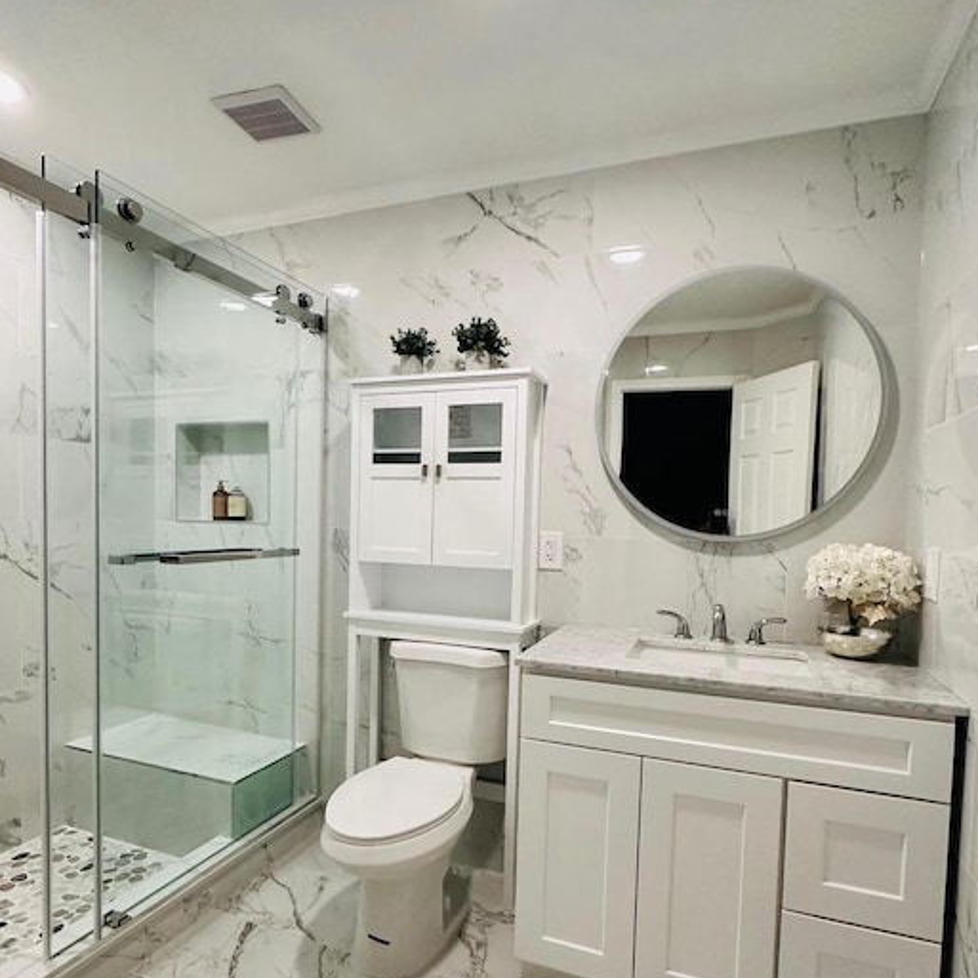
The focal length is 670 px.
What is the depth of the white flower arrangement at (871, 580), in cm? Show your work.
Edges: (804, 585), (923, 585)
Actual size ≈ 30.6 cm
Size in pixels = 923 - 804 = 119 px
Distance from the camera = focal length · actual size / size in pixels = 670 · 30.6 / 119 = 172.3 cm
